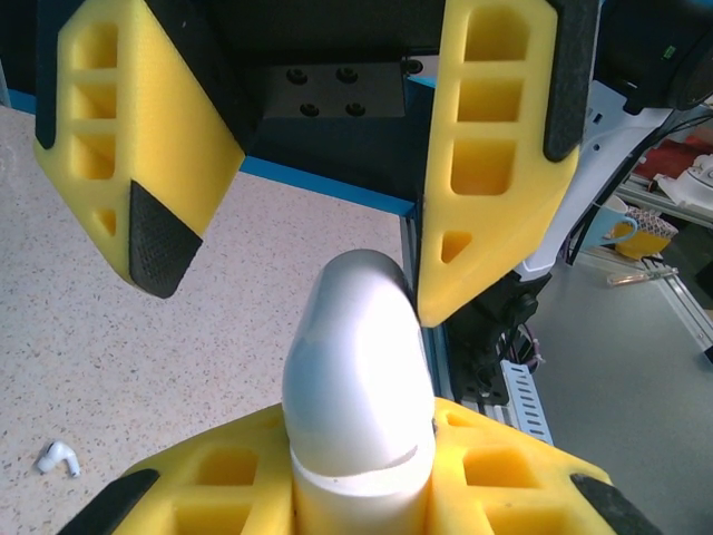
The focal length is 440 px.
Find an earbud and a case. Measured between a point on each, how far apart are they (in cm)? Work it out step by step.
Earbud: at (56, 457), depth ≈ 33.5 cm
Case: at (357, 368), depth ≈ 6.0 cm
Offset across the image ≈ 27.1 cm
Depth offset = 33.5 - 6.0 = 27.5 cm
Total distance = √(offset across the image² + depth offset²) = √(27.1² + 27.5²) = 38.6 cm
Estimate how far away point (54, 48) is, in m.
0.093
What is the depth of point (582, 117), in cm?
7.2
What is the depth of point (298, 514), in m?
0.062
